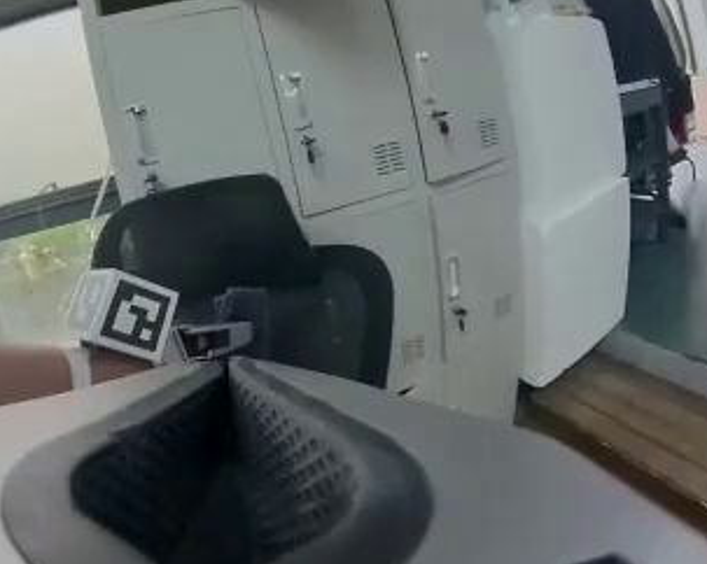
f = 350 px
### What depth would a depth sensor at the camera report for pixel column 89, row 108?
That's 974 millimetres.

### For this image, determine the depth of the chair at column 255, row 250.
489 millimetres from the camera.

### Do you think pixel column 157, row 33 or pixel column 507, row 392 is closer to the camera?
Looks like pixel column 157, row 33.

### What is the distance between the camera and pixel column 547, row 103?
Approximately 878 millimetres.

### How far into the scene is pixel column 367, row 243, counting from the camera?
Somewhere near 764 millimetres.

### Relative to the camera, is pixel column 64, row 201 nearer than pixel column 533, row 71? Yes or no?
no

